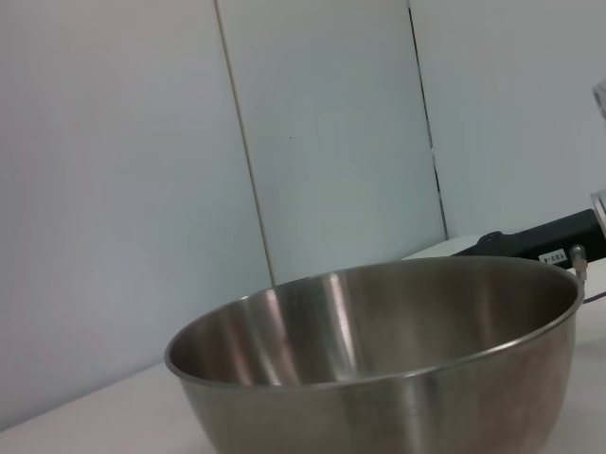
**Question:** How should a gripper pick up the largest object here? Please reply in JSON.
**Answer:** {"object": "metal bowl", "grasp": "pinch the rim with one finger inside and one outside", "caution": "smooth metal can slip, so grip firmly and keep it level while lifting"}

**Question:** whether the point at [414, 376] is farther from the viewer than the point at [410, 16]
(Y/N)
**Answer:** N

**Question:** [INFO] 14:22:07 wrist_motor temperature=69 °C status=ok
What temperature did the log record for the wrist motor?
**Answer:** The log recorded a wrist motor temperature of 69 °C.

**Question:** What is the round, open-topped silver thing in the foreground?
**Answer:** A metal bowl

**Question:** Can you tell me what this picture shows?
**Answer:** A shiny metal bowl sits on a pale surface in front of white panels, with a black device partly visible behind it on the right.

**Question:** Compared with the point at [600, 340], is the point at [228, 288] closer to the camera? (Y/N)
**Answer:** N

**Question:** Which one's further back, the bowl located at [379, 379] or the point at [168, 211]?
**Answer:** point at [168, 211]

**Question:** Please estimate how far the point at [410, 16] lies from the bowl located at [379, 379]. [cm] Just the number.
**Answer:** 75.6

